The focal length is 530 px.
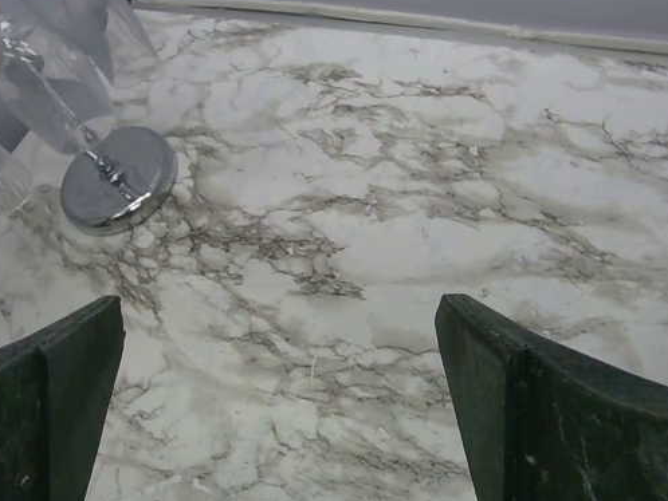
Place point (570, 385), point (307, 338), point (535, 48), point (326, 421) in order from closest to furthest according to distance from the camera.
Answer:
point (570, 385) < point (326, 421) < point (307, 338) < point (535, 48)

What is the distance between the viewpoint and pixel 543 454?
9.0 centimetres

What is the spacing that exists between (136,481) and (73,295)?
0.217 metres

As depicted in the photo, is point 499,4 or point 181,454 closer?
point 181,454

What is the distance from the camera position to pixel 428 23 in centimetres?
62.5

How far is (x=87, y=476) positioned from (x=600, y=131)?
515 mm

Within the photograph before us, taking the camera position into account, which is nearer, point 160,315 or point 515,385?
point 515,385

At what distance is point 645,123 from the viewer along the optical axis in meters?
0.495

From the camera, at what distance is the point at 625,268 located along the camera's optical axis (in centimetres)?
43.7

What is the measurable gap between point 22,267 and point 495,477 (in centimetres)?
62.1

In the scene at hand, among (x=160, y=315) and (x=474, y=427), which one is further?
(x=160, y=315)

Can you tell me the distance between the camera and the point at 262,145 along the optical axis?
59.1cm

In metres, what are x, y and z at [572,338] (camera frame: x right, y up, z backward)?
(0.184, -0.068, -0.420)

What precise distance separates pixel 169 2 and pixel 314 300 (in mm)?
572

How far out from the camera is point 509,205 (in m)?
0.487

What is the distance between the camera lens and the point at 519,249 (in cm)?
46.4

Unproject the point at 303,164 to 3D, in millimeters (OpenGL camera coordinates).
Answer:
(-33, 93, -565)

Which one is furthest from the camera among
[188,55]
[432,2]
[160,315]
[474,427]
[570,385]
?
[188,55]

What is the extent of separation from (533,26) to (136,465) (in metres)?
0.599

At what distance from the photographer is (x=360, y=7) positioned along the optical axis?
2.180 feet

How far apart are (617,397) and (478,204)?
1.416ft

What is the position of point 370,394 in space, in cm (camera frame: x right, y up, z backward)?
(2.9, -11.7, -43.4)

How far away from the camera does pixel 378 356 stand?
1.468 feet
